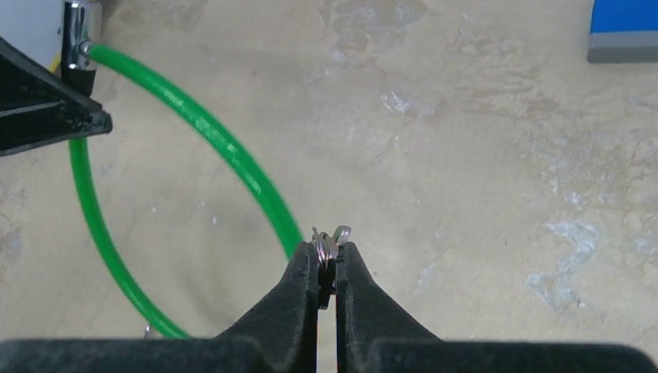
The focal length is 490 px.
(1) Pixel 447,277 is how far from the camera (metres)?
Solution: It's 0.331 metres away.
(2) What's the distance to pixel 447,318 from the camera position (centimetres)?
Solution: About 32.4 centimetres.
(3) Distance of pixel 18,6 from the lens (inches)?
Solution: The depth is 19.8 inches.
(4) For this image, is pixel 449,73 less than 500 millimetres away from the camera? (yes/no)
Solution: Yes
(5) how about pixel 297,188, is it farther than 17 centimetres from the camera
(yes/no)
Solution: Yes
